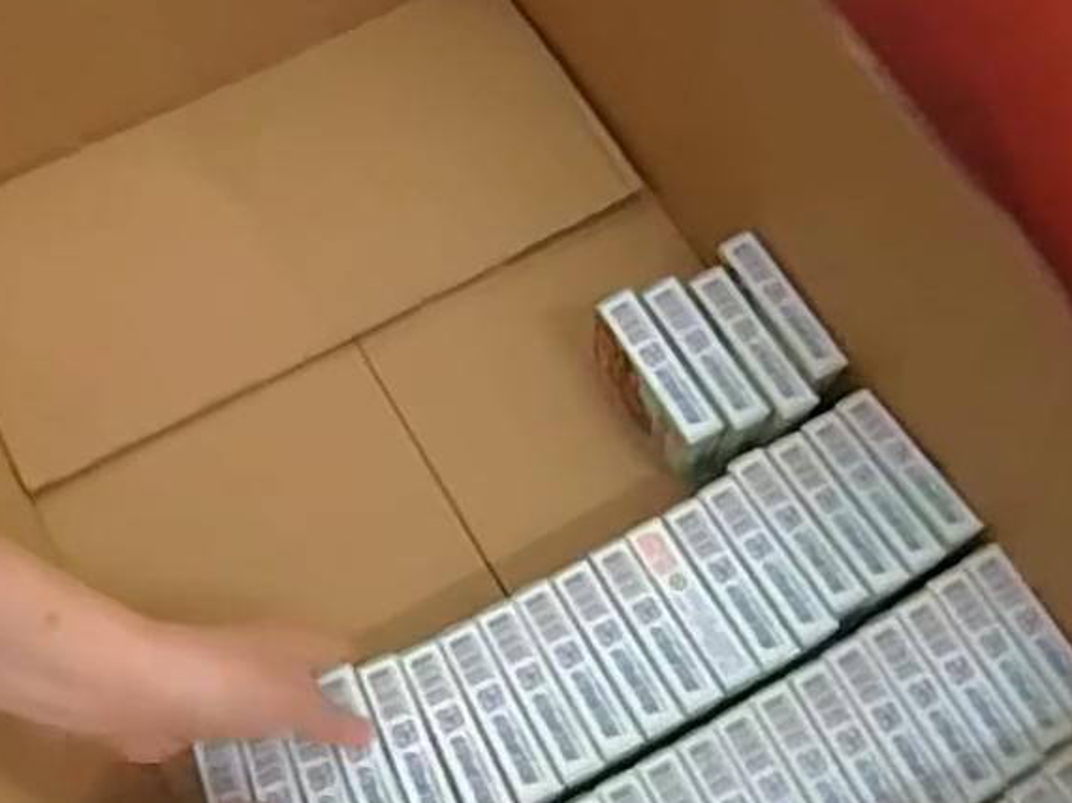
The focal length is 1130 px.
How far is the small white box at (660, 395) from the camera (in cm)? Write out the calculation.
Opposite edges: (600, 301), (713, 469)
Real size ≈ 11.1 cm
Apparent size = sqrt((713 - 600)^2 + (469 - 301)^2) = 202 px
Depth = focal length * real size / apparent size = 1130 * 11.1 / 202 = 62.1 cm
